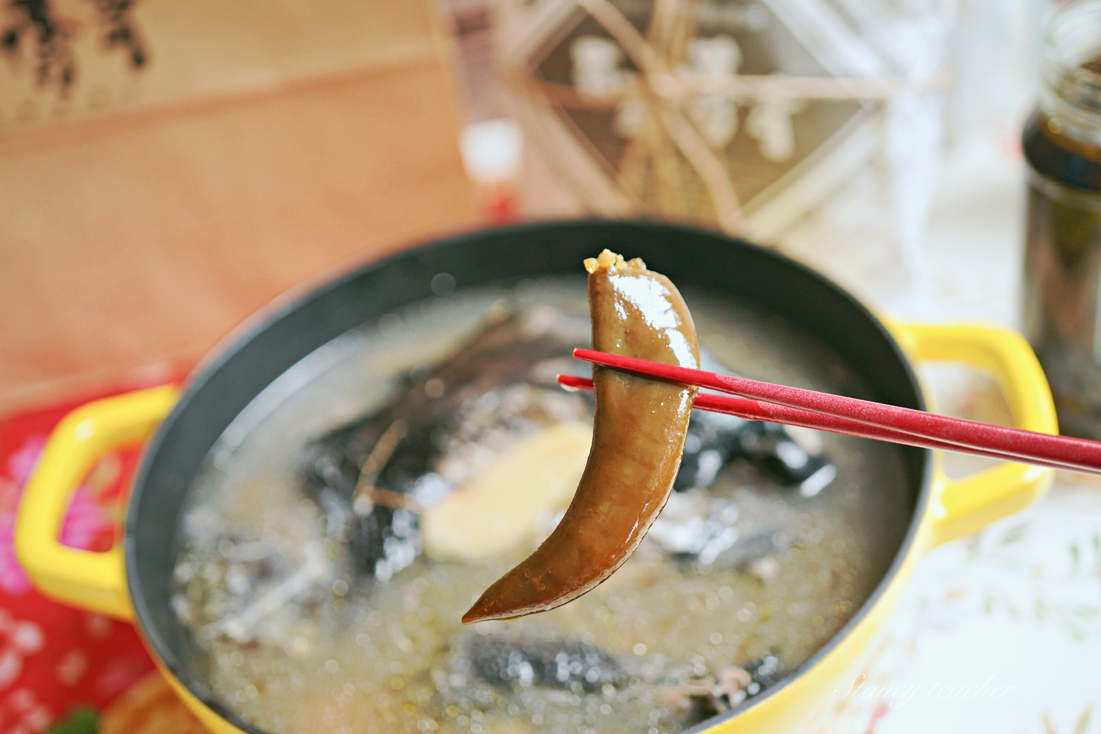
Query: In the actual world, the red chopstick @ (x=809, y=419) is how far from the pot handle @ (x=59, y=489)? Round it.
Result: It's about 26 cm.
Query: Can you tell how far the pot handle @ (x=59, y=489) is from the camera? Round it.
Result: The pot handle @ (x=59, y=489) sits about 45 cm away.
